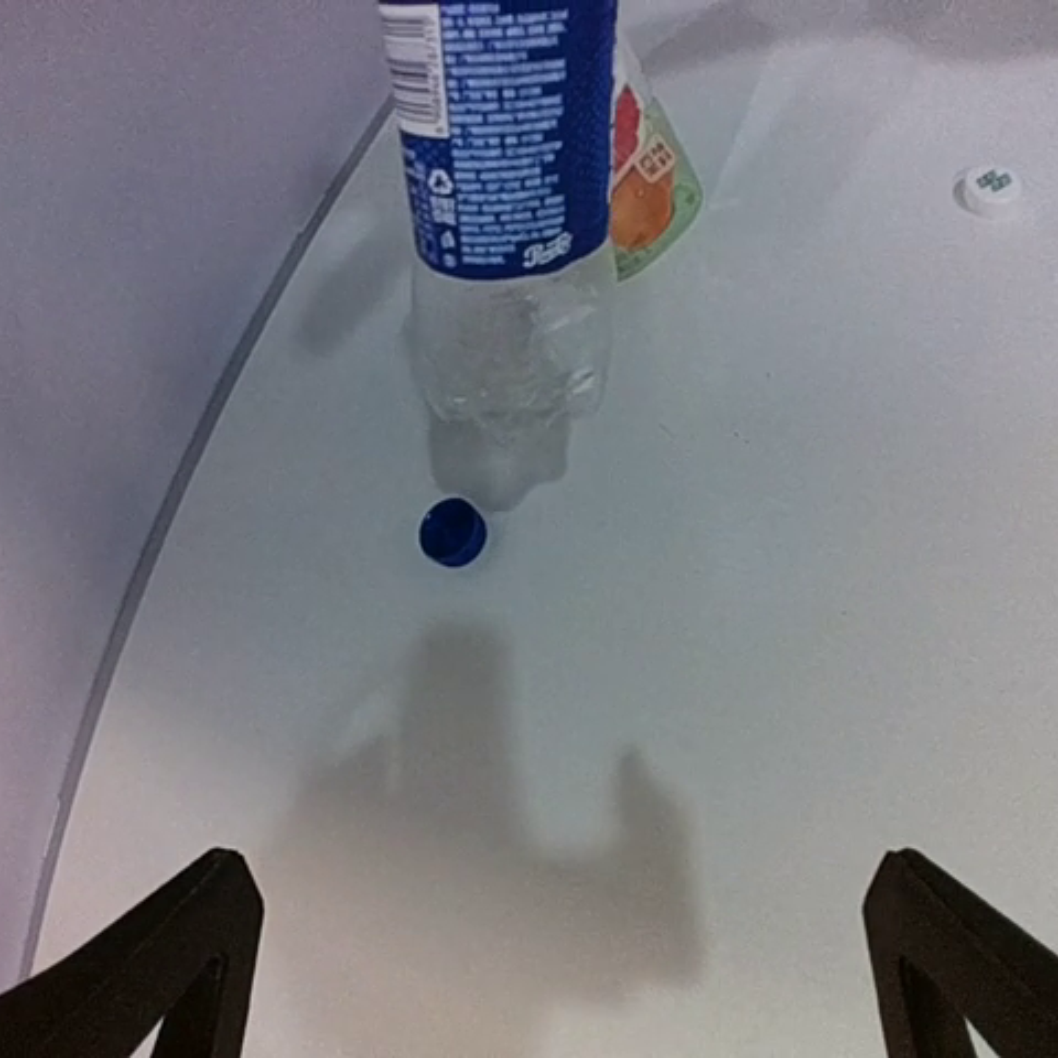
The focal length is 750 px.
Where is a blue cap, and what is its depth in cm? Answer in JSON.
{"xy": [455, 527], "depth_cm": 34.3}
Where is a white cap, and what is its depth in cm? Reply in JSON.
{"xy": [992, 188], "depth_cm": 29.9}
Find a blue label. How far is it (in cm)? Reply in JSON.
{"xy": [503, 87], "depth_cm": 15.2}
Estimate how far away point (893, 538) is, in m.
0.27
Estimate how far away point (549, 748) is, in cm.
29.1
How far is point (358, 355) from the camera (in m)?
0.44
